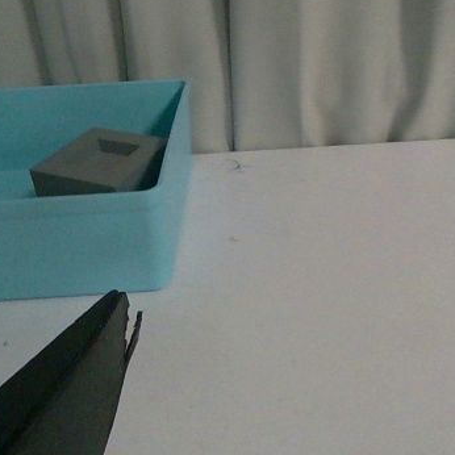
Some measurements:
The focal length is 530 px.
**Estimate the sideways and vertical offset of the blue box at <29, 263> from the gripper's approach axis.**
Left: 20.6 cm, down: 19.8 cm.

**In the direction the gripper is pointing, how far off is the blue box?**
24.8 cm.

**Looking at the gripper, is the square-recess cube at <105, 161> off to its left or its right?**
Left.

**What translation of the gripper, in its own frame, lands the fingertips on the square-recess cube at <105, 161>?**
Left: 16.2 cm, down: 15.2 cm, forward: 33.6 cm.

